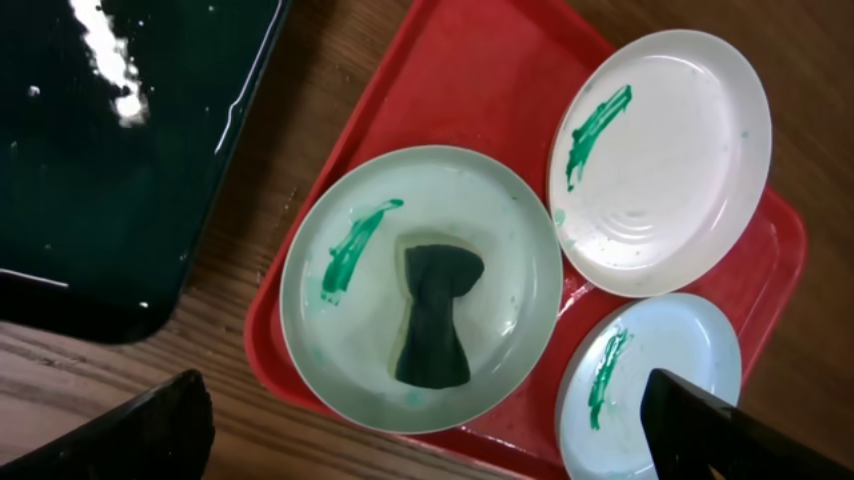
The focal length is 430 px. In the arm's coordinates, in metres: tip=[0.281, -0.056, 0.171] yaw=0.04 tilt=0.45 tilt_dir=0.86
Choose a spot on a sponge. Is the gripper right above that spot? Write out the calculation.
Sponge: at (438, 314)
Spot straight below the gripper: (333, 259)
Gap right in the image ≈ 0.059 m
Gap up in the image ≈ -0.031 m
Image right, in the arm's axes = (cos(yaw), sin(yaw)) = (cos(0.04), sin(0.04)) = (0.999, 0.040)
Image up, in the arm's axes = (-sin(yaw), cos(yaw)) = (-0.040, 0.999)
Move = gap right * image right + gap up * image up = 0.059 * (0.999, 0.040) + (-0.031) * (-0.040, 0.999) = (0.060, -0.029) m
Goal = tip + move = (0.281, -0.056) + (0.060, -0.029) = (0.341, -0.085) m
Length of the move = sqrt(0.060^2 + (-0.029)^2) = 0.067 m
Lined up (within 0.02 m)? 0.067 >= 0.02, so no
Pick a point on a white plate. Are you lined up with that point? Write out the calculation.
White plate: at (674, 159)
Spot straight below the gripper: (333, 259)
Gap right in the image ≈ 0.255 m
Gap up in the image ≈ 0.067 m
Image right, in the arm's axes = (cos(yaw), sin(yaw)) = (cos(0.04), sin(0.04)) = (0.999, 0.040)
Image up, in the arm's axes = (-sin(yaw), cos(yaw)) = (-0.040, 0.999)
Move = gap right * image right + gap up * image up = 0.255 * (0.999, 0.040) + 0.067 * (-0.040, 0.999) = (0.252, 0.077) m
Goal = tip + move = (0.281, -0.056) + (0.252, 0.077) = (0.533, 0.021) m
Length of the move = sqrt(0.252^2 + 0.077^2) = 0.264 m
Lined up (within 0.02 m)? 0.264 >= 0.02, so no
